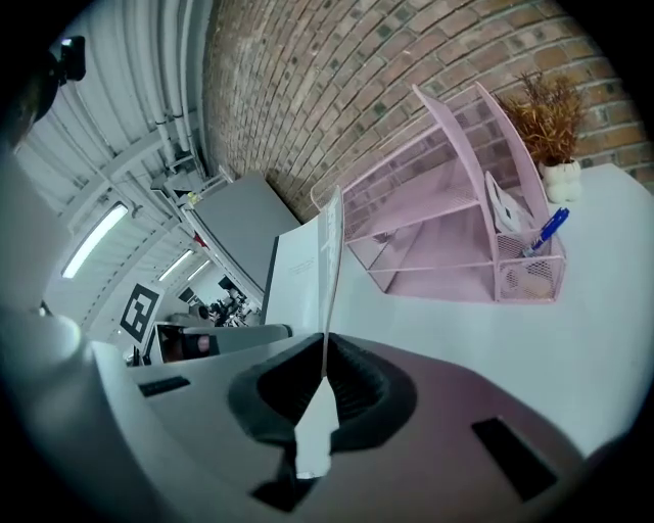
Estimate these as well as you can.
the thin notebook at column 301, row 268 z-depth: 172 millimeters
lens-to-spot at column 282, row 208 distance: 985 millimeters
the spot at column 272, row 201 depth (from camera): 956 millimeters
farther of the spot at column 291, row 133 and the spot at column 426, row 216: the spot at column 291, row 133
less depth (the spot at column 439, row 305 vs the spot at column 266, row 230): the spot at column 439, row 305
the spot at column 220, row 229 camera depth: 775 millimeters
